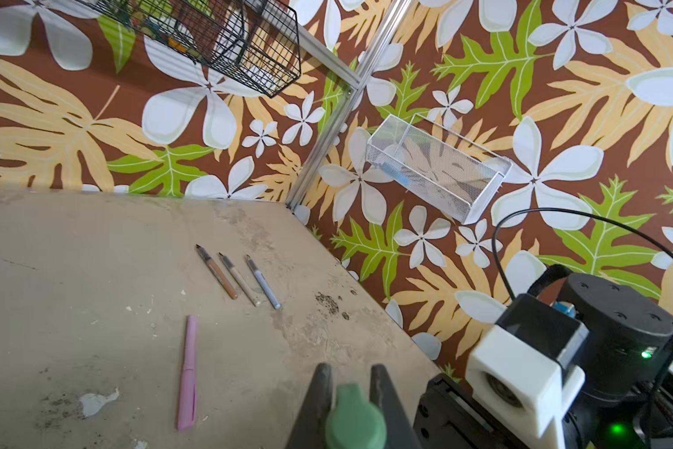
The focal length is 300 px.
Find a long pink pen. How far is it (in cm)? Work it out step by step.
Position in the image: (188, 370)
Edges: (185, 429), (193, 316)
Apparent size = √((193 - 185)² + (429 - 316)²) = 113 px
True size ≈ 13.1 cm
Depth = focal length · true size / apparent size = 300 · 13.1 / 113 = 34.8 cm
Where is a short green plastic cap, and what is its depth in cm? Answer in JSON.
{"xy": [355, 426], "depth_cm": 6.1}
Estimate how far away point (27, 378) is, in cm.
26.7
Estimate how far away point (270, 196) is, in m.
0.876
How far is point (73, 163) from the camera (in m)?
0.477
